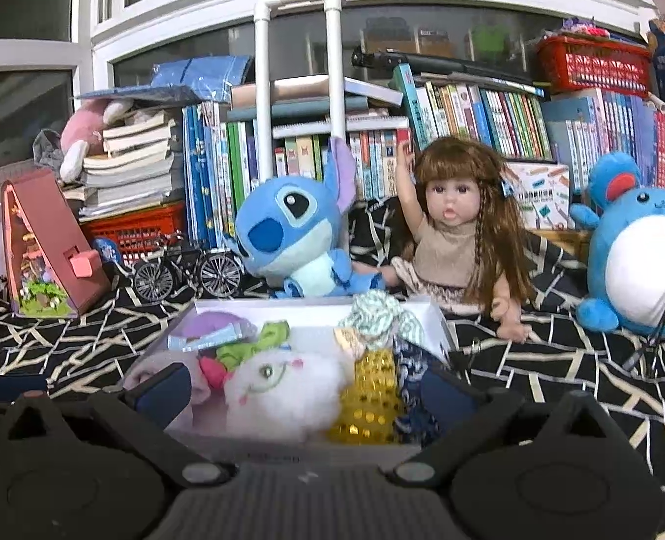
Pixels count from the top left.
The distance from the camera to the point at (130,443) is 6.3 cm.
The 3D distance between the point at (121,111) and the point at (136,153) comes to 10.0 cm.
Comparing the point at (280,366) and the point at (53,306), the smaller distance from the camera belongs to the point at (280,366).
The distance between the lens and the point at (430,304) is 42.2 cm.
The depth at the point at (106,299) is 54.7 cm.
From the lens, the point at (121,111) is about 52.3 cm away.
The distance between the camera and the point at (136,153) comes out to 51.6 cm.
